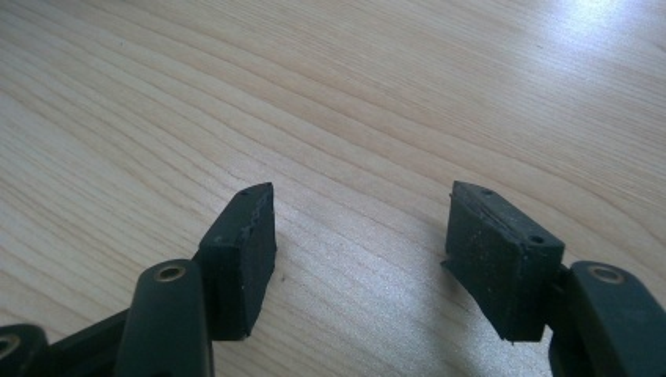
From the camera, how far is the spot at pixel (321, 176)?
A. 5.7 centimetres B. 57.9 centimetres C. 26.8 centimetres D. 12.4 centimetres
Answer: D
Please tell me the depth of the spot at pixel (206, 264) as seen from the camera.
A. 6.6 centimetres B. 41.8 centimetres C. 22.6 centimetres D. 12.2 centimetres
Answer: A
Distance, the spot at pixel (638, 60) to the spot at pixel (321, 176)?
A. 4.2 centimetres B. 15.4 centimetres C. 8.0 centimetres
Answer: B
